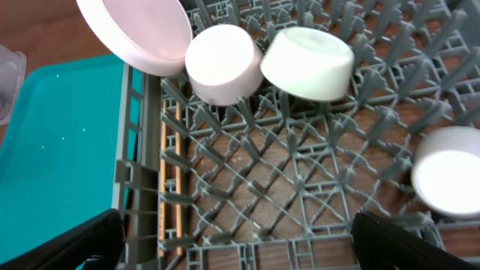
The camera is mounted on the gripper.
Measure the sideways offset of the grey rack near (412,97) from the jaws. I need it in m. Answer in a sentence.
The TCP must translate sideways to align with the grey rack near (412,97), by 0.242 metres right.

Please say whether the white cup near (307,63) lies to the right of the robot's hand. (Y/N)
Y

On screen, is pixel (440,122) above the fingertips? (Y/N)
Y.

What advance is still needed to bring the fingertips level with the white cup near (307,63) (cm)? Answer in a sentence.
The gripper's remaining advance to be level with the white cup near (307,63) is 21.5 centimetres.

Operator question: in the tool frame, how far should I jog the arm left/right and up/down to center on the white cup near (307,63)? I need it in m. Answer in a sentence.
To center the white cup near (307,63) on the tool axis, the gripper moves 0.079 metres right and 0.029 metres up.

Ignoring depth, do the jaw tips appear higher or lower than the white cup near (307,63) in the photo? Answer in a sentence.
The jaw tips are lower in the photo.

